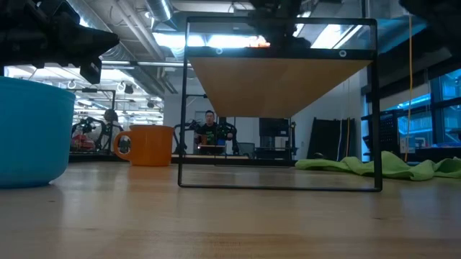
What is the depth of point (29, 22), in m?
0.31
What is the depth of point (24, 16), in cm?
29.7
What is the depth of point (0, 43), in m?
0.36
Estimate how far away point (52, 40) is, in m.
0.36
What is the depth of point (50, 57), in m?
0.38
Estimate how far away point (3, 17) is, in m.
0.38
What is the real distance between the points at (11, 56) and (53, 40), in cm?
7.8
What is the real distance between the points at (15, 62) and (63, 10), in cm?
11.6
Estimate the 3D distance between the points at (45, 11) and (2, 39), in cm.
7.5
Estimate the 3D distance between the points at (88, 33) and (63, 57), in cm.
6.6
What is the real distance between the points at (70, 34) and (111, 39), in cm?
5.9
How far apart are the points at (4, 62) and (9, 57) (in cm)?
2.2
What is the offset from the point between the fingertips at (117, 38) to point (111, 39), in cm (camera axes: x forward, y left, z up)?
-0.9, 0.5, -0.6
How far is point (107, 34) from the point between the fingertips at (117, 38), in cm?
1.4
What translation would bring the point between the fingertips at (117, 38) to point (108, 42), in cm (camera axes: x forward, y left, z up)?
-0.6, 1.1, -0.9
